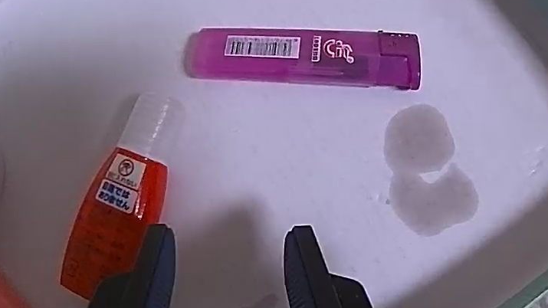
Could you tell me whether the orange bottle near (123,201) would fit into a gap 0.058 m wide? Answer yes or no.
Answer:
yes
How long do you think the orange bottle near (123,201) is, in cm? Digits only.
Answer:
7.4
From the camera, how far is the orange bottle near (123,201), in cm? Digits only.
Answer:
14.6
